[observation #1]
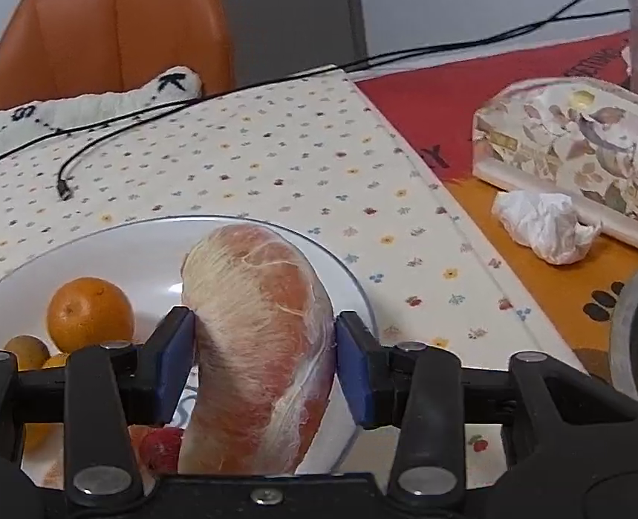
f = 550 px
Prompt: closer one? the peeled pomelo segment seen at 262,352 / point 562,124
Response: the peeled pomelo segment seen at 262,352

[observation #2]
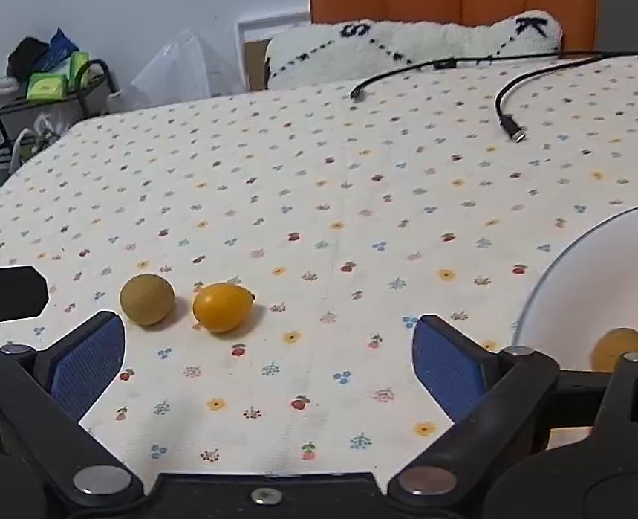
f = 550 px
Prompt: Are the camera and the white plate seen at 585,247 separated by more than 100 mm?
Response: yes

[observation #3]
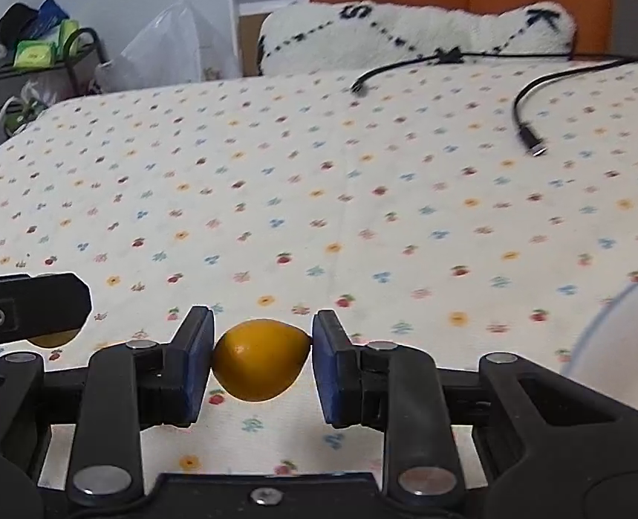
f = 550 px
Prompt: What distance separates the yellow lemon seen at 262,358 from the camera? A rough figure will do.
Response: 127 mm

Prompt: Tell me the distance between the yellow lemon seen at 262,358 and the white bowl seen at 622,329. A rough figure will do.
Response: 129 mm

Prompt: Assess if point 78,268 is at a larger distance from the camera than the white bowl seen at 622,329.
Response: yes

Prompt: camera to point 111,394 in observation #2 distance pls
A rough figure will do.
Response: 245 mm

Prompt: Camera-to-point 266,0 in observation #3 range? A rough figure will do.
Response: 1538 mm

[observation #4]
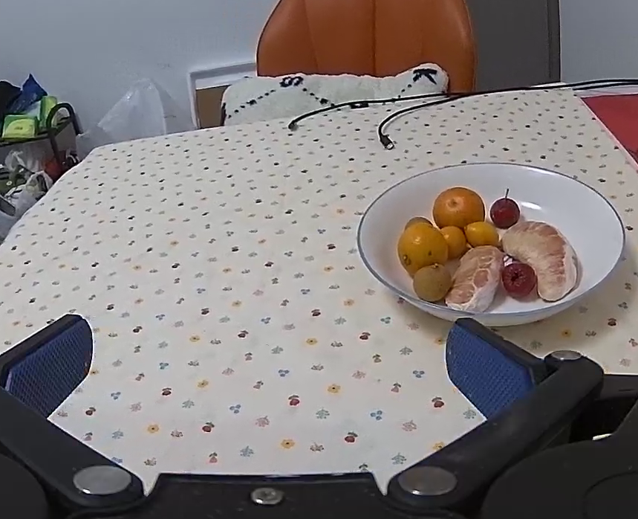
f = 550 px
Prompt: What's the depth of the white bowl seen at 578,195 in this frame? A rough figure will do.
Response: 430 mm

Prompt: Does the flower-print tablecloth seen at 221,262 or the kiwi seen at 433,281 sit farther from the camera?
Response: the flower-print tablecloth

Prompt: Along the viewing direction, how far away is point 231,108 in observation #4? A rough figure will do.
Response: 1110 mm

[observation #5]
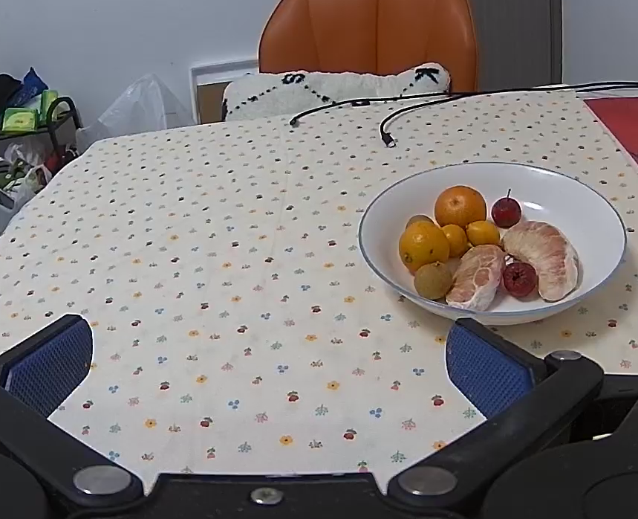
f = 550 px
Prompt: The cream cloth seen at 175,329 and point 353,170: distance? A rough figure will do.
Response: 279 mm

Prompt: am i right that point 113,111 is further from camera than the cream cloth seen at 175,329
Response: yes

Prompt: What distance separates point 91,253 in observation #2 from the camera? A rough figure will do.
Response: 345 mm

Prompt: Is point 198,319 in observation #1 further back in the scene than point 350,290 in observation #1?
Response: no

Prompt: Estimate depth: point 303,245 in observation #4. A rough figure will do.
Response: 494 mm

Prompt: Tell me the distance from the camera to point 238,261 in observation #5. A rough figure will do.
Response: 479 mm

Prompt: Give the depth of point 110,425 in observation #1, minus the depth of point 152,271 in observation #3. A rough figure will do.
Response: -217 mm

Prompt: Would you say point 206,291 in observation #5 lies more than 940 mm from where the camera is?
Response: no

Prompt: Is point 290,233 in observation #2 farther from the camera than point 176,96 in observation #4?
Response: no

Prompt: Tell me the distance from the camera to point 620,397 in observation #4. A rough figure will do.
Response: 84 mm

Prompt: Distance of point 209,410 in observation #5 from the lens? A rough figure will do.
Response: 342 mm

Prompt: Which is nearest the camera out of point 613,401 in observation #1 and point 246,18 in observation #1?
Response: point 613,401 in observation #1

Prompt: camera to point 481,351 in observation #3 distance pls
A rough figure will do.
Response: 222 mm

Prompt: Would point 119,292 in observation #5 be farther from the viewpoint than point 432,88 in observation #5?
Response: no

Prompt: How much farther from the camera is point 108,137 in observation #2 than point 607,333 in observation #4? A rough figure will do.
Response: 157 mm

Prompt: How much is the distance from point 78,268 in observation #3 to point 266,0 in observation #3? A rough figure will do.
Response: 1467 mm

